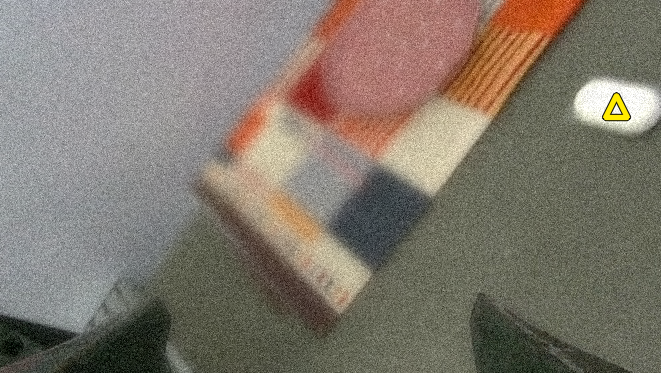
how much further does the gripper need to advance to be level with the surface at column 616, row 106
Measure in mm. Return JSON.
{"result_mm": 268}

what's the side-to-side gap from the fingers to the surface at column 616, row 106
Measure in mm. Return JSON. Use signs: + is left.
{"left_mm": -232}

